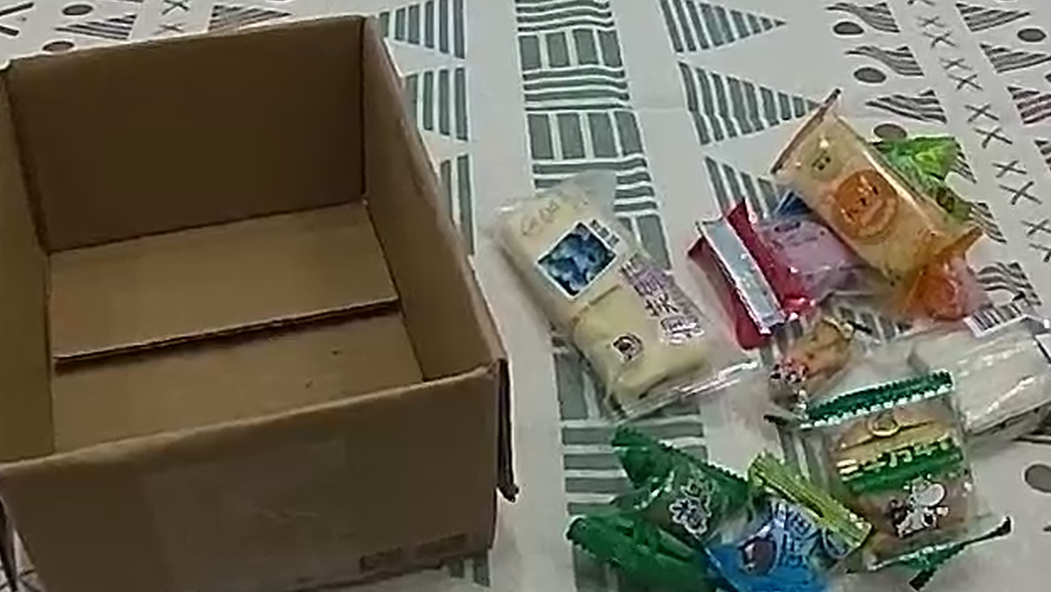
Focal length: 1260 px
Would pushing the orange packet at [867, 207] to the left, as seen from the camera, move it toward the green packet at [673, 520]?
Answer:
yes
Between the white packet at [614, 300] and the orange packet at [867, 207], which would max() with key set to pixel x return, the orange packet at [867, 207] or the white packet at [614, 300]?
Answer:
the orange packet
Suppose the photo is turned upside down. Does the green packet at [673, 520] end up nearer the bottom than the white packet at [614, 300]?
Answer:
no
